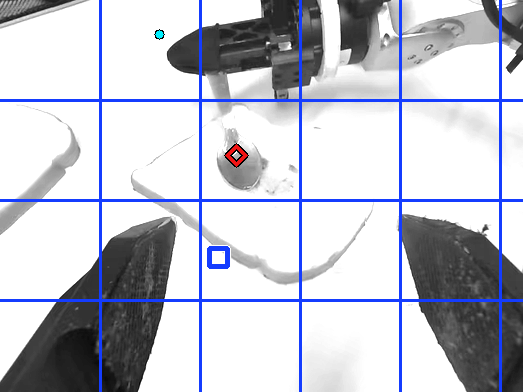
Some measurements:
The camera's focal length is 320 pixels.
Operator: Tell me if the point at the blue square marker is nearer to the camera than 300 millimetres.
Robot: Yes
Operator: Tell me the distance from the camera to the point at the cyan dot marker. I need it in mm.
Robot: About 397 millimetres
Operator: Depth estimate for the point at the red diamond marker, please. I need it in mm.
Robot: About 223 millimetres
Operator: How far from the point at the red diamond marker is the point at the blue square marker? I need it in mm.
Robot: About 71 millimetres
